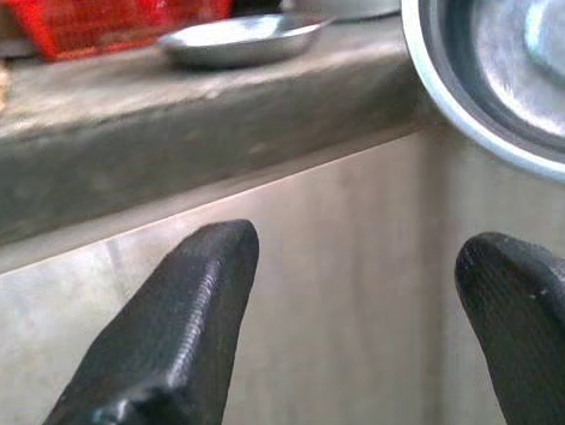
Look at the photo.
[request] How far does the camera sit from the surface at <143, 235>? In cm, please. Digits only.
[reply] 43.0
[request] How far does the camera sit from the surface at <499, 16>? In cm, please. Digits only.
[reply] 20.5
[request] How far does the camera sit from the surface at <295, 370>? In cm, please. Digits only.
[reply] 58.2
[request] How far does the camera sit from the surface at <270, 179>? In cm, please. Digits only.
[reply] 46.3
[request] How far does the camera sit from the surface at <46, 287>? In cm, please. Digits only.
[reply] 41.4
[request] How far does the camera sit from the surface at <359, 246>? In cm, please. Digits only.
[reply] 54.5
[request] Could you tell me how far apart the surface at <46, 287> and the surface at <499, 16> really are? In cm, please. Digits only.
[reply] 38.5
